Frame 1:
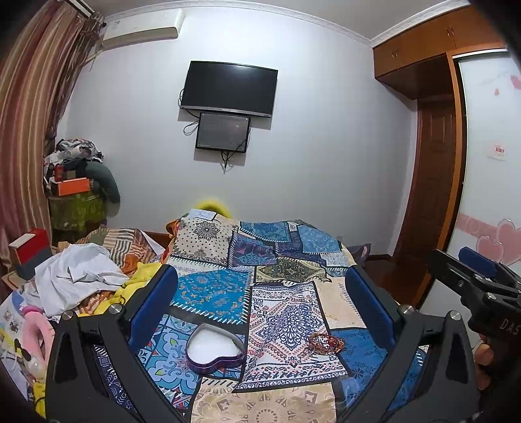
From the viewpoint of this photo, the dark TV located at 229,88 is 134.4 cm away.
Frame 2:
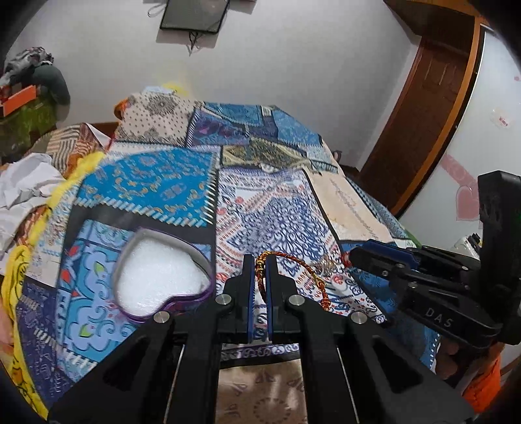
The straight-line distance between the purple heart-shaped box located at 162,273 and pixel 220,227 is 11.3 cm.
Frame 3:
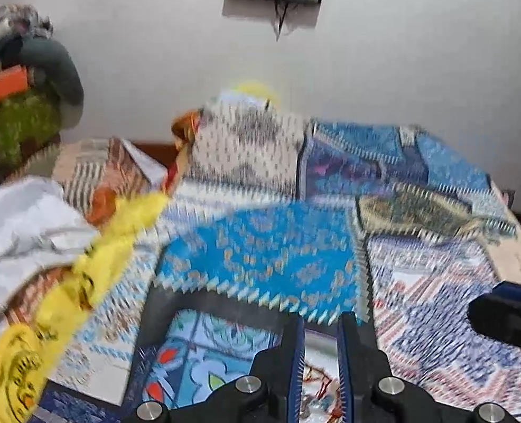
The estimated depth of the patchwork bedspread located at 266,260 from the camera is 34.3 cm.
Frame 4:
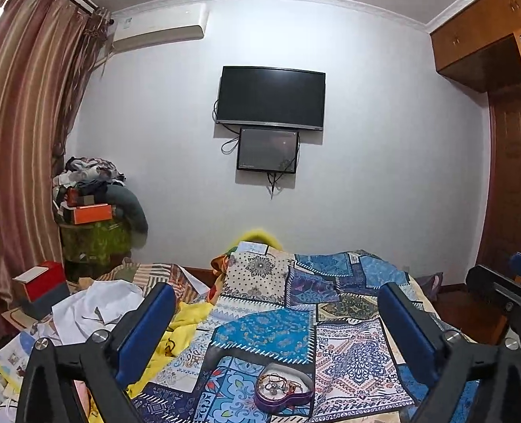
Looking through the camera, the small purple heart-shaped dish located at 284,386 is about 33.1 cm away.
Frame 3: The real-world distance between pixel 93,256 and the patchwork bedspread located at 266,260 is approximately 24.1 cm.
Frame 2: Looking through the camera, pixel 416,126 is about 133.6 cm away.
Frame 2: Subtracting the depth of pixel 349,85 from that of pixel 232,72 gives -26.1 cm.
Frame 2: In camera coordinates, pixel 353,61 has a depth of 125.1 cm.
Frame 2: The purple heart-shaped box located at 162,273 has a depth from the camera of 16.6 cm.
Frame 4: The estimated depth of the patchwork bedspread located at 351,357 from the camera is 38.9 cm.
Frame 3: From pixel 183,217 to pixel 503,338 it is 49.1 cm.
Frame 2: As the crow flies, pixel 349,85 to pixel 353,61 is 25.2 cm.
